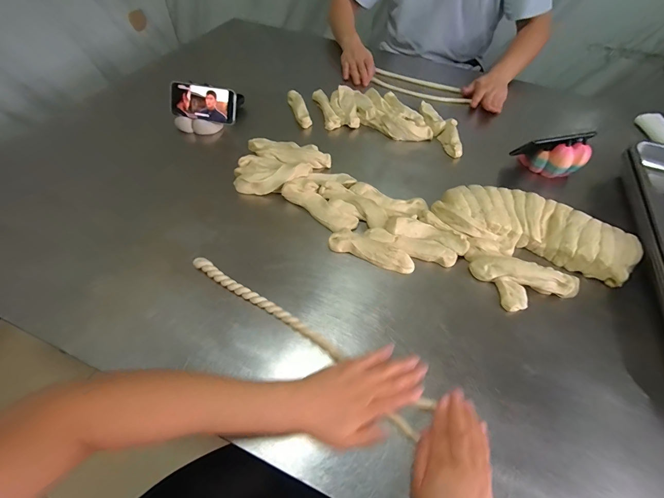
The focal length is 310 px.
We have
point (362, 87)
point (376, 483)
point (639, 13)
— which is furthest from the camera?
point (639, 13)

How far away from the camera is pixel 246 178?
22.84 inches

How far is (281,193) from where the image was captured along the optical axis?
584 mm

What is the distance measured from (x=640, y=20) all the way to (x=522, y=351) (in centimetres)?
147.6

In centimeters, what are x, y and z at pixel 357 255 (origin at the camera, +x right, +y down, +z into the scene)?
(4.2, 1.1, 51.9)

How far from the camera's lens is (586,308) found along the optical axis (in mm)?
502

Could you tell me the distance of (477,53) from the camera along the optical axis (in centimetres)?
109.2

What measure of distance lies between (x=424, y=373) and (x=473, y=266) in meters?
0.206

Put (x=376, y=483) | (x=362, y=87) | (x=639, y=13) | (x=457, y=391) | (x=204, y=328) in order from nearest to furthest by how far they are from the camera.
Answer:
(x=376, y=483), (x=457, y=391), (x=204, y=328), (x=362, y=87), (x=639, y=13)

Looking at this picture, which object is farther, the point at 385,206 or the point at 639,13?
the point at 639,13

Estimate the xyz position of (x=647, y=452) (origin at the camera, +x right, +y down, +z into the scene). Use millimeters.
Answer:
(384, 247, 381)

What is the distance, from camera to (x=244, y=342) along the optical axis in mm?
430

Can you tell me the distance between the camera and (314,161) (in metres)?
0.639

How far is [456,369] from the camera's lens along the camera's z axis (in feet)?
1.390

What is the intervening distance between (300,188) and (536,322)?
0.446 meters

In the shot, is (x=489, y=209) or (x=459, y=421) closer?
(x=459, y=421)

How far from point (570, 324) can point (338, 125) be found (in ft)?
1.966

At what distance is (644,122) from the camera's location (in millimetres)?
822

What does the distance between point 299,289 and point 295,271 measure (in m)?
0.033

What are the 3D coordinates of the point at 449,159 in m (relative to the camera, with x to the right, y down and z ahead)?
(0.279, -0.213, 0.748)

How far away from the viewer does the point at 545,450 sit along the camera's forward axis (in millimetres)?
371

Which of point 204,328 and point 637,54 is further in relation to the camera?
point 637,54

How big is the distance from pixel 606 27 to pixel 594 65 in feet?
0.417
